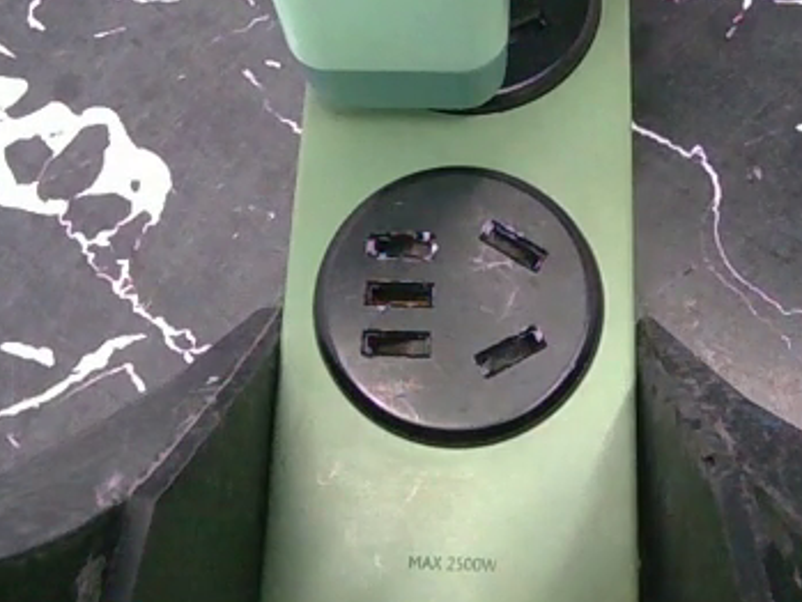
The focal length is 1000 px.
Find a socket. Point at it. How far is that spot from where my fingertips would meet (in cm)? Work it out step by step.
Where the fingertips would meet: pixel (457, 341), depth ≈ 14.9 cm
Socket: pixel (460, 272), depth ≈ 12.3 cm
Forward = object depth − fingertip depth = 12.3 − 14.9 = -2.6 cm
Right of the fingertips ≈ 0.1 cm
Down from the fingertips ≈ -1.2 cm
Straight-line distance = √(forward² + right² + down²) = √((-2.6)² + 0.1² + (-1.2)²) = 2.9 cm
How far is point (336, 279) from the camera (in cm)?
12.3
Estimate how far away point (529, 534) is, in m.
0.118
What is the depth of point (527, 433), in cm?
12.1
